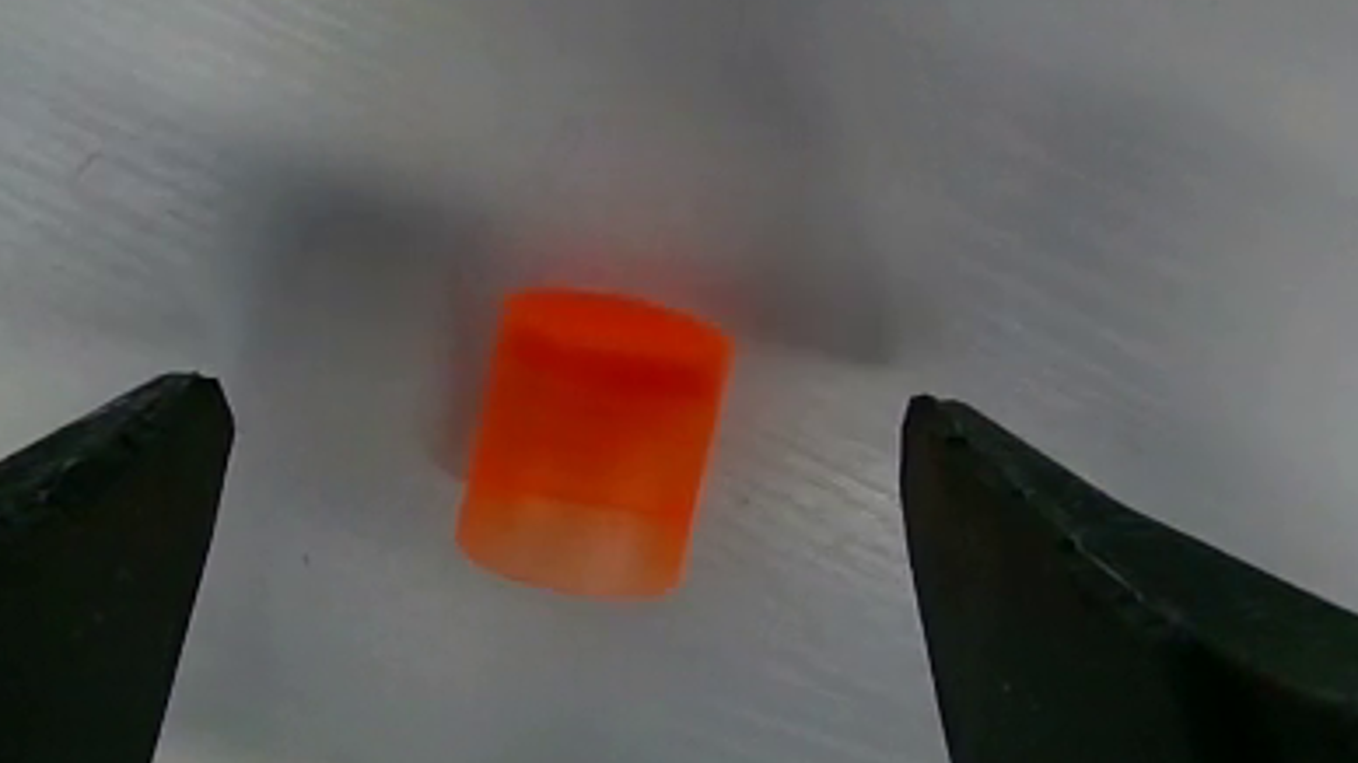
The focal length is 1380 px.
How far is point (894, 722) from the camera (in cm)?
17.9
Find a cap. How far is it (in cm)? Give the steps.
Location: (603, 390)
Endpoints: (561, 590), (625, 300)
Apparent size = sqrt((625 - 561)^2 + (590 - 300)^2) = 297 px
Actual size ≈ 3.4 cm
Depth = focal length * actual size / apparent size = 1380 * 3.4 / 297 = 15.8 cm
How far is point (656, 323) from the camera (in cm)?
15.4
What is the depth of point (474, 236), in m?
0.16
